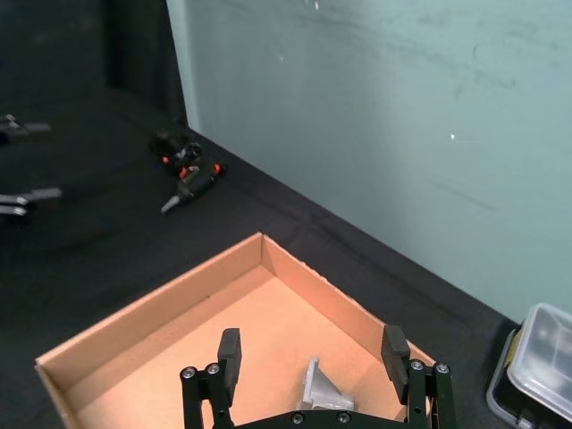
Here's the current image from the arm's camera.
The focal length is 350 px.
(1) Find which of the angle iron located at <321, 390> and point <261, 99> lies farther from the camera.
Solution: Point <261, 99>.
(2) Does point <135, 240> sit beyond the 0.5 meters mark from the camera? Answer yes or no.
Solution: No.
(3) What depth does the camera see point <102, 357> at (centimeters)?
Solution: About 26.3 centimeters.
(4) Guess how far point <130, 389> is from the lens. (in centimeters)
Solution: About 25.7 centimeters.
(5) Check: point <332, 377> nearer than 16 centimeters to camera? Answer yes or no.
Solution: No.
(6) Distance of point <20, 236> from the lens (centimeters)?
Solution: About 36.7 centimeters.
